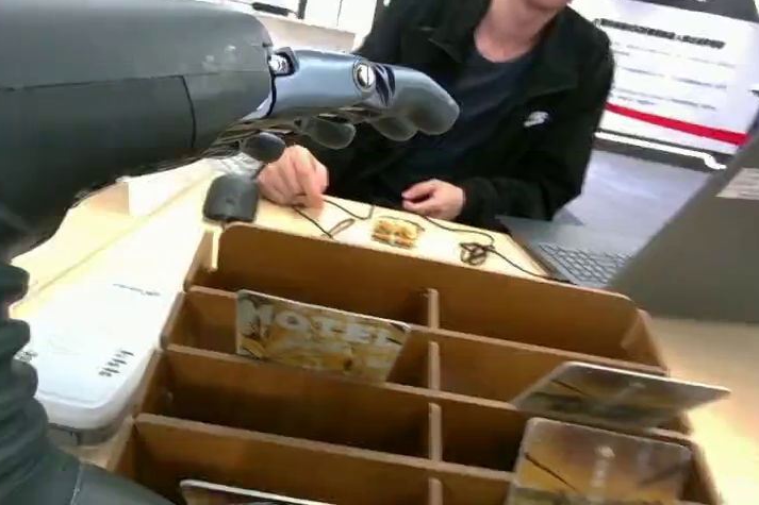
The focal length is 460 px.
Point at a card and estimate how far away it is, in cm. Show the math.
Location: (322, 339)
Endpoints: (236, 321), (398, 355)
Size in the image = √((398 - 236)² + (355 - 321)²) = 166 px
Actual size ≈ 5.7 cm
Distance = focal length · actual size / size in the image = 460 · 5.7 / 166 = 15.8 cm
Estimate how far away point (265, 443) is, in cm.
14.2
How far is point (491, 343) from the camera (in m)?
0.181
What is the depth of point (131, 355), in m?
0.258
